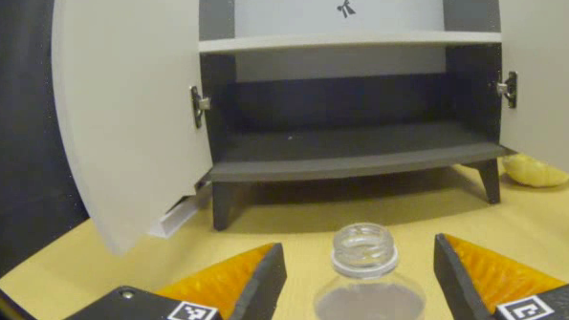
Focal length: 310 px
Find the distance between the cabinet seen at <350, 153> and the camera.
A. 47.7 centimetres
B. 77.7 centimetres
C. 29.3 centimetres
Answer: A
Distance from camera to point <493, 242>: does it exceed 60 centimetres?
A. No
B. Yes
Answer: A
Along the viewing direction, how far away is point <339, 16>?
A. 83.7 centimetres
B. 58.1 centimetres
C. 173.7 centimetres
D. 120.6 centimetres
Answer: B
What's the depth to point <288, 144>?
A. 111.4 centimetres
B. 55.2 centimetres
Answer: B
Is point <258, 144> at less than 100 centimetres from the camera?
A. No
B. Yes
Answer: B
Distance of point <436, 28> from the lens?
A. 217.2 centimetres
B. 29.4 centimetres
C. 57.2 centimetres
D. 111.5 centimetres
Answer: C
